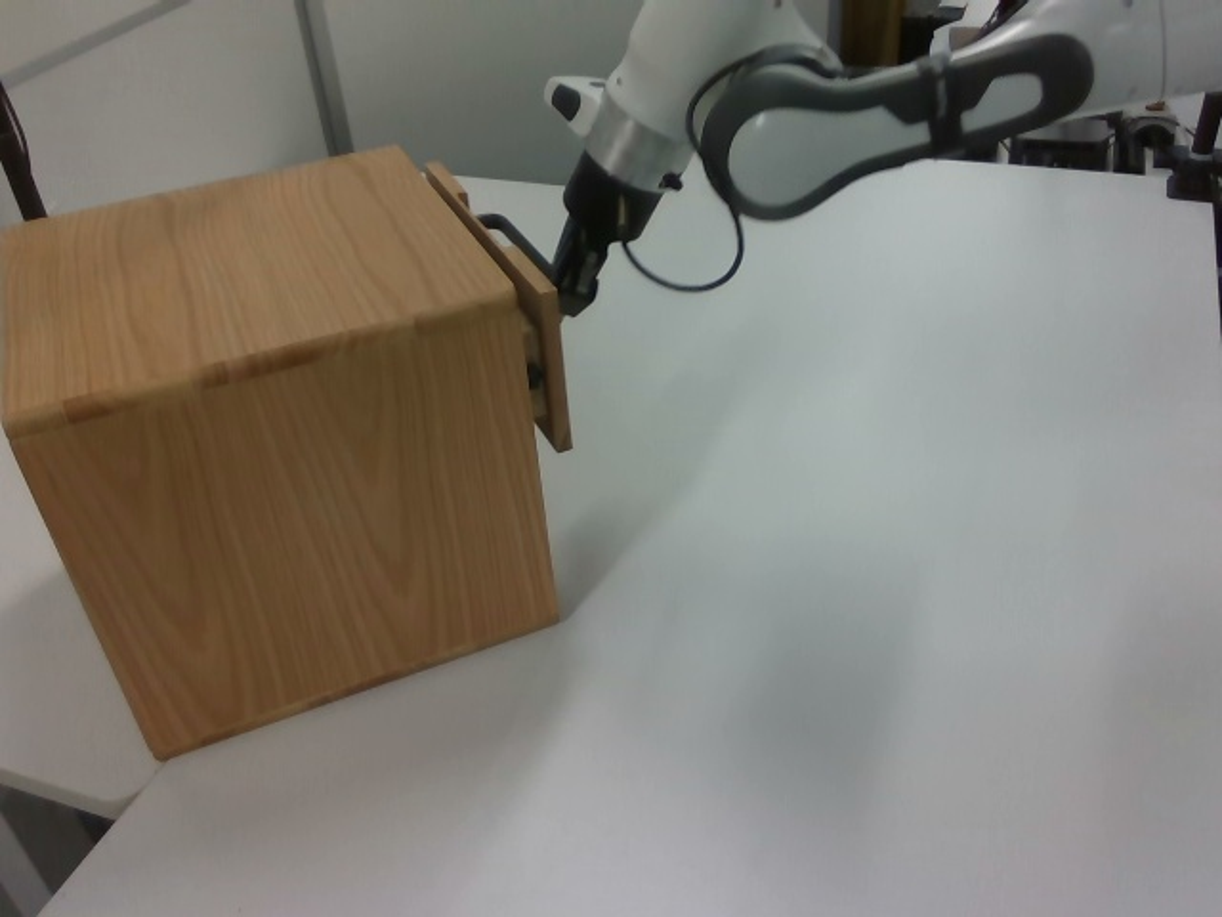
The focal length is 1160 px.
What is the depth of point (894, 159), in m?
0.798
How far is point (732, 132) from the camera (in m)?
0.798
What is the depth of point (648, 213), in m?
0.957
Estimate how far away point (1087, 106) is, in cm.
79.4
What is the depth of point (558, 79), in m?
0.940
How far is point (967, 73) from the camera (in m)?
0.766
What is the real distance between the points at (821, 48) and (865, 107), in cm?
12.0
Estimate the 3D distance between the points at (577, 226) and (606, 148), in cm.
10.4
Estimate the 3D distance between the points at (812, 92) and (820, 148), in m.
0.037
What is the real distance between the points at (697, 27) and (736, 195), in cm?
12.8
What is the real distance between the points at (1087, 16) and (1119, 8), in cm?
2.2
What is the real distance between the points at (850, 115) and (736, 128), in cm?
7.7
